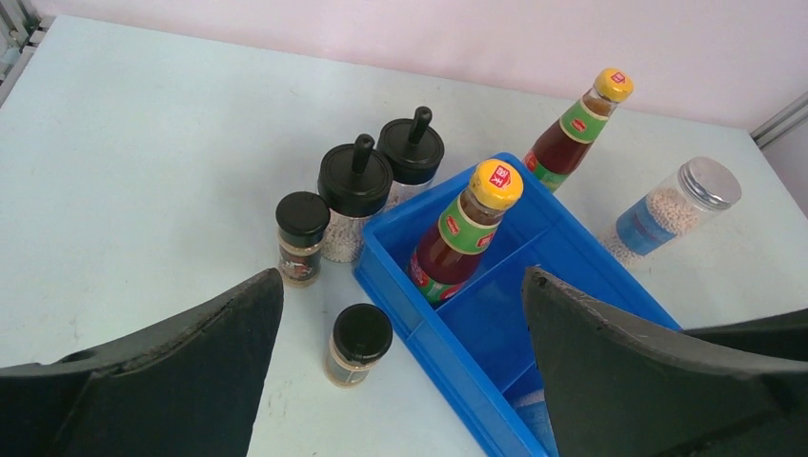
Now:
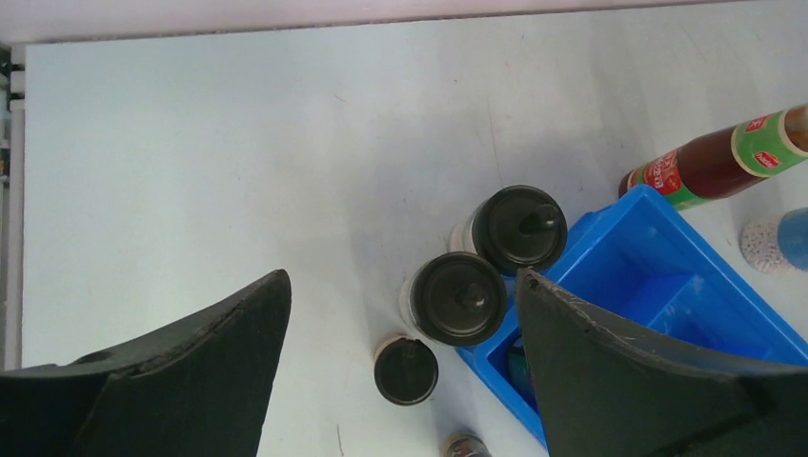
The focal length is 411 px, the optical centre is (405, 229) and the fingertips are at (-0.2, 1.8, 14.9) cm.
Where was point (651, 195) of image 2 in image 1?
[515, 161]
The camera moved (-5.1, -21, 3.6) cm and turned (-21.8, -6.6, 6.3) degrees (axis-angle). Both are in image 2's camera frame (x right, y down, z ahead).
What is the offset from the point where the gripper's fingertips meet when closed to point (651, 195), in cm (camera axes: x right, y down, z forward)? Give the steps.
Same point in image 1: (515, 161)
Lens distortion: small
Corrected for the turn = (515, 161) rotated by (21.8, 6.6, -6.3) degrees = (571, -45)
Parallax in y = -45 − 195 = -240 px
Pixels from centre = -45 − 229 = -274 px
Depth = (focal length × move down − pixels from centre × move ahead) / parallax = (411 × (-21) − (-274) × 3.6) / (-240) = (-8631 − (-986.4)) / (-240) = -7644.6 / (-240) = 31.9 cm
Right of the camera ≈ 19.3 cm
Down from the camera ≈ -2.7 cm
From the fingertips = (right, down, depth) − fingertips = (19.3, -2.7, 31.9) − (-0.2, 1.8, 14.9) = (19.5, -4.5, 17.0) cm
Between the fingers? no
